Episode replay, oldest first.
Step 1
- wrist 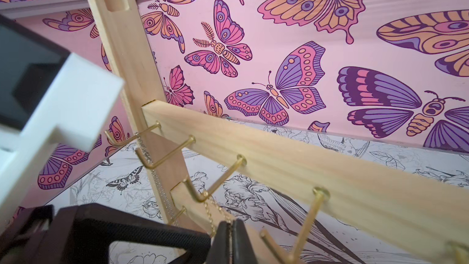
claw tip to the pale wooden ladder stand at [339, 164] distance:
6 cm
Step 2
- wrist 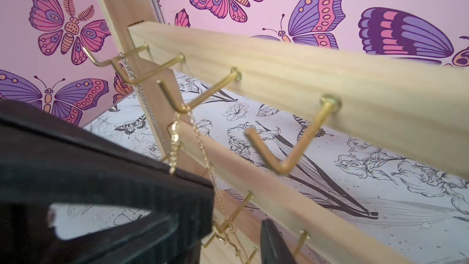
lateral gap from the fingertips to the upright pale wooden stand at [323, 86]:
3 cm right
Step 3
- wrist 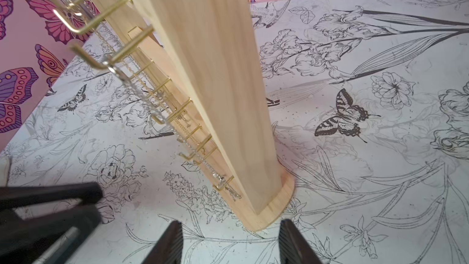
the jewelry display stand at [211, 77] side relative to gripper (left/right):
Left
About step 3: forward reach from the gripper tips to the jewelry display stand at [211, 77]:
5 cm
